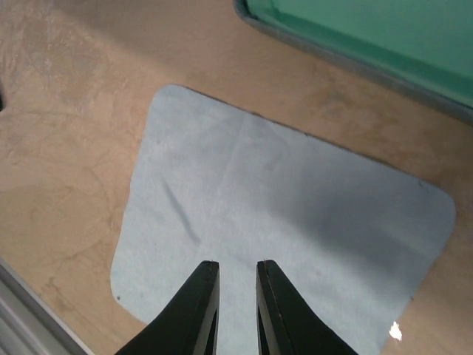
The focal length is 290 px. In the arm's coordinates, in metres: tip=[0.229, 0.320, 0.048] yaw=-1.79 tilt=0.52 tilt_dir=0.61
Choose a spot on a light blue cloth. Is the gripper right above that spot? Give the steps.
Light blue cloth: at (233, 188)
Going straight down, the gripper lands at: (272, 241)
Offset right in the image: about -0.018 m
Offset up in the image: about 0.023 m
Image right, in the arm's axes = (cos(yaw), sin(yaw)) = (cos(-1.79), sin(-1.79)) = (-0.217, -0.976)
Image up, in the arm's axes = (-sin(yaw), cos(yaw)) = (0.976, -0.217)
Move = offset right * image right + offset up * image up = -0.018 * (-0.217, -0.976) + 0.023 * (0.976, -0.217) = (0.026, 0.013) m
Target = tip + move = (0.229, 0.320) + (0.026, 0.013) = (0.255, 0.333) m
Distance to move = sqrt(0.026^2 + 0.013^2) = 0.029 m
Lined up (within 0.02 m)? 0.029 >= 0.02, so no
